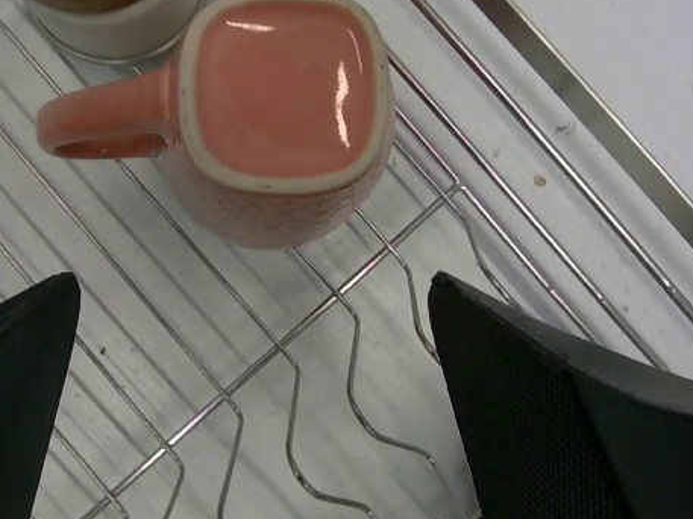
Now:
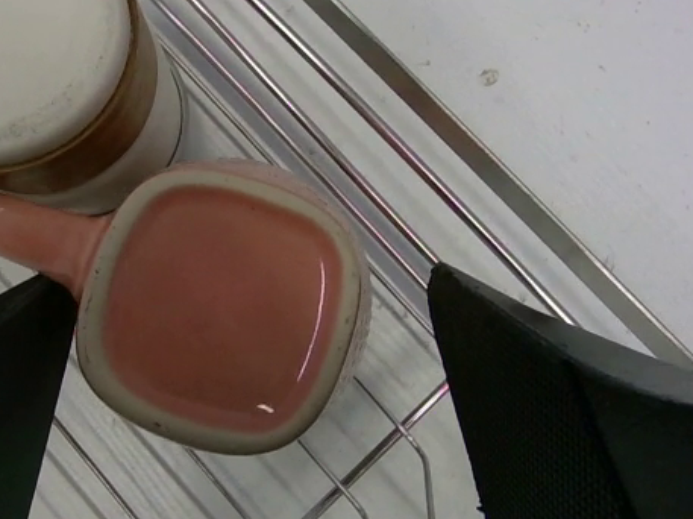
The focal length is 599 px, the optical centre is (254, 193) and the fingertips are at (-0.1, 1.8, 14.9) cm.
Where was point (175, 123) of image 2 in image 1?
out of view
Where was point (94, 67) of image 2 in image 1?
out of view
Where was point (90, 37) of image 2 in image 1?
out of view
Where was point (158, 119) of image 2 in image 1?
out of view
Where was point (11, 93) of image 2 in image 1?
out of view
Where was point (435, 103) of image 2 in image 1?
out of view
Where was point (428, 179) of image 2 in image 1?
[432, 18]
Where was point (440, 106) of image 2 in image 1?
out of view
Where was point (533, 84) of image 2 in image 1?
out of view
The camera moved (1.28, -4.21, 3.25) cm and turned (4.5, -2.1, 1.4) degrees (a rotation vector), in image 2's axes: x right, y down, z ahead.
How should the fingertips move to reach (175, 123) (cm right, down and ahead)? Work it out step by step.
Same point in image 1: out of view, so can't triangulate
Estimated depth ≈ 19.5 cm
Right of the camera = (x − centre x) × depth / focal length = (175 − 254) × 19.5 / 599 = -2.6 cm
Down from the camera = (y − centre y) × depth / focal length = (123 − 193) × 19.5 / 599 = -2.3 cm
Offset = (right, down, depth) − fingertips = (-2.6, -2.3, 19.5) − (-0.1, 1.8, 14.9) = (-2.5, -4.1, 4.6) cm
Is that point where the fingertips would close? no
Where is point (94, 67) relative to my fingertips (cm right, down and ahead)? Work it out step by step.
Same point in image 1: out of view, so can't triangulate
Estimated depth ≈ 13.5 cm
Right of the camera = (x − centre x) × depth / focal length = (94 − 254) × 13.5 / 599 = -3.6 cm
Down from the camera = (y − centre y) × depth / focal length = (67 − 193) × 13.5 / 599 = -2.8 cm
Offset = (right, down, depth) − fingertips = (-3.6, -2.8, 13.5) − (-0.1, 1.8, 14.9) = (-3.5, -4.6, -1.4) cm
Is that point where the fingertips would close? no
